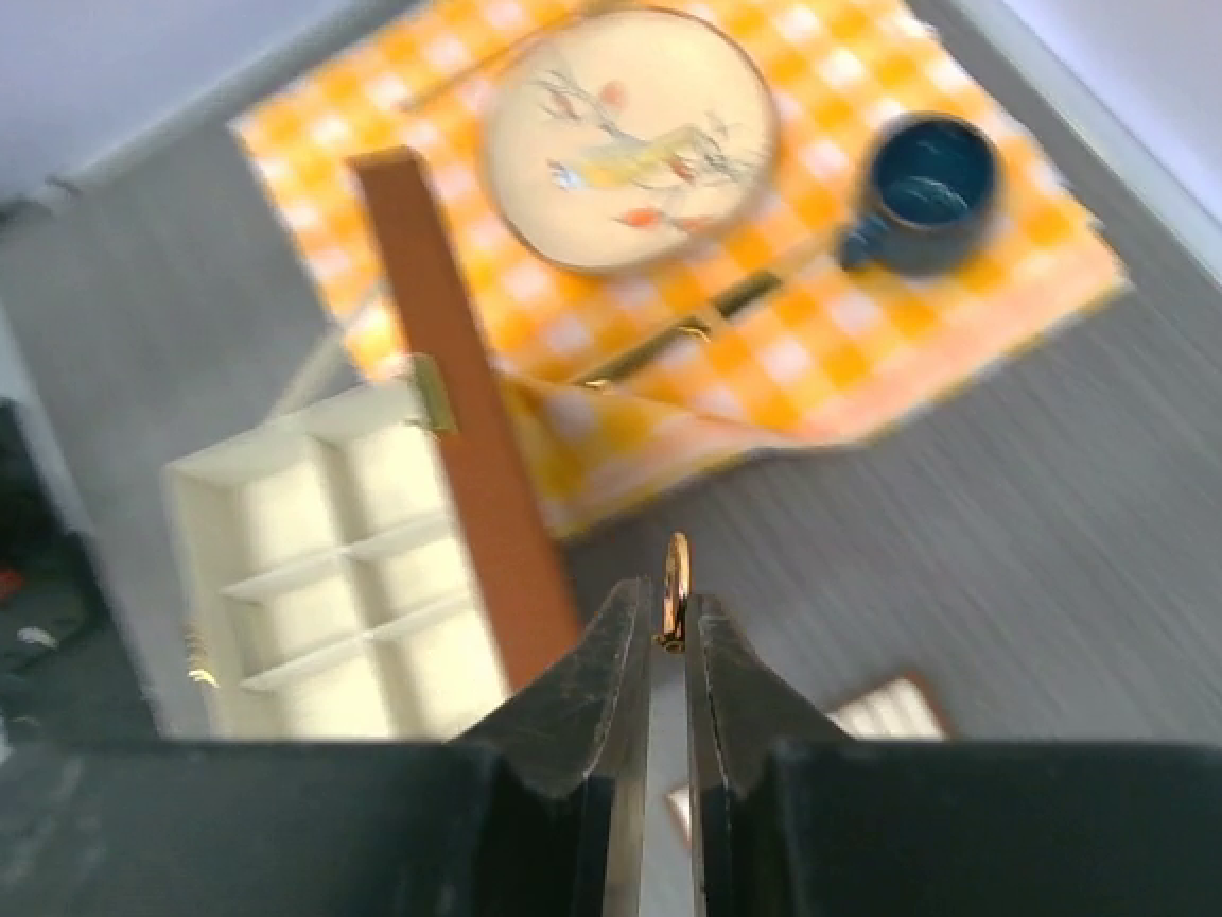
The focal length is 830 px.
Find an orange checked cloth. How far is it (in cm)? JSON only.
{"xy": [828, 361], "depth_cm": 51.6}
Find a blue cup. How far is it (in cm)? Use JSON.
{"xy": [930, 181], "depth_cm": 51.8}
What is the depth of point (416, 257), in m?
0.32
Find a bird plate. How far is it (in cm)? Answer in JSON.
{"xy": [629, 143], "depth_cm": 56.6}
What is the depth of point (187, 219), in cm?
61.3
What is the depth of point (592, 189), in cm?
56.1
